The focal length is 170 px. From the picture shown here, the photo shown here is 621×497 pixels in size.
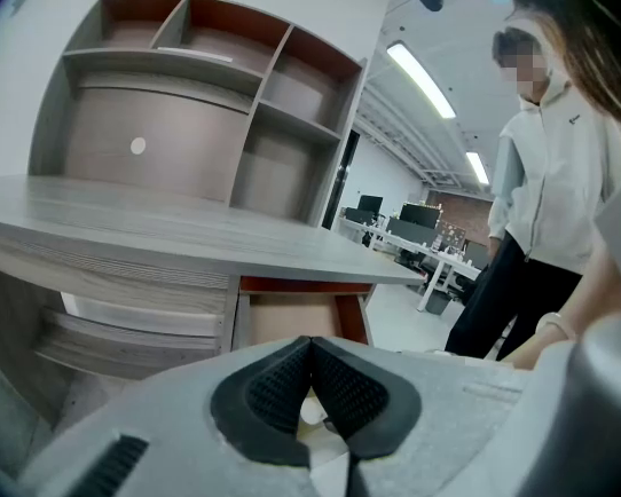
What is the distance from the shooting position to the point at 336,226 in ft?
12.777

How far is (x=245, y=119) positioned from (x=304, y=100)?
0.684ft

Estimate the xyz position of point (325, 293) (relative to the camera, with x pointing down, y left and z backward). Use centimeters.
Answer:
(6.0, -2.1, -22.4)

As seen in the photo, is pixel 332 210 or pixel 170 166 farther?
pixel 332 210

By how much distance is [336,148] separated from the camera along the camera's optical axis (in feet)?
1.537

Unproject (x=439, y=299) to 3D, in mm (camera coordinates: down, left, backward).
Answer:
(683, -1746, -1972)

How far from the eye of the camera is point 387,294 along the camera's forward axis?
91.16 inches

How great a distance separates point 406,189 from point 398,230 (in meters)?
2.658

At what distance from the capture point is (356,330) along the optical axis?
0.265 m

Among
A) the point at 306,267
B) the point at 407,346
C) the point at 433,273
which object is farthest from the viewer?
the point at 433,273

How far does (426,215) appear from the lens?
2.106m

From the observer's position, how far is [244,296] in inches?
7.21

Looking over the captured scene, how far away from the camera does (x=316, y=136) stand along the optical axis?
47.4 cm

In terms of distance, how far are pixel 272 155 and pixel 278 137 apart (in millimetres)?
60

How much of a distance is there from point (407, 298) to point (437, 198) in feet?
12.761

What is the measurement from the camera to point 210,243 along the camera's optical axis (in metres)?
0.138

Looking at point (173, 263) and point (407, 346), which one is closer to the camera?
point (173, 263)

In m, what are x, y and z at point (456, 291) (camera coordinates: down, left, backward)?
(0.970, -3.355, -3.215)

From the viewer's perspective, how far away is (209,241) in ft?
0.466

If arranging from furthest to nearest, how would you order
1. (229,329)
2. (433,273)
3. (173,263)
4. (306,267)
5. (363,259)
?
(433,273) > (363,259) > (229,329) > (306,267) > (173,263)

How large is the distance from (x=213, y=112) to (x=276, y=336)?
0.586 meters

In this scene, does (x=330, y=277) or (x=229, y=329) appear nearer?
(x=330, y=277)

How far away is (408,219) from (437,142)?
204.9cm
